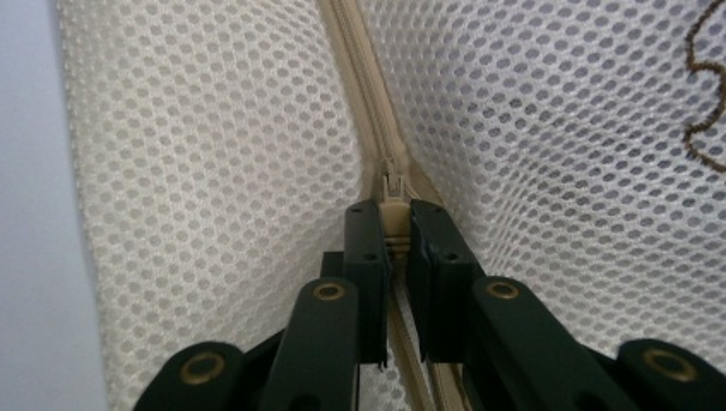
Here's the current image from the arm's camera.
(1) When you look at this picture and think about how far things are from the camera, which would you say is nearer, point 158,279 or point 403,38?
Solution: point 403,38
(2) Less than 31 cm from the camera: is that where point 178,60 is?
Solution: Yes
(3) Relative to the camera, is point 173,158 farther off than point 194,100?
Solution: Yes
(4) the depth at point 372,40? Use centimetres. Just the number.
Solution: 10.7
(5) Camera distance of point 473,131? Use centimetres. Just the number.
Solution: 9.7
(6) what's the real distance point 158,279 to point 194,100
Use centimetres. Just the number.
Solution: 6.1
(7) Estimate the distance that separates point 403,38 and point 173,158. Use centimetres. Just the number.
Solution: 8.3
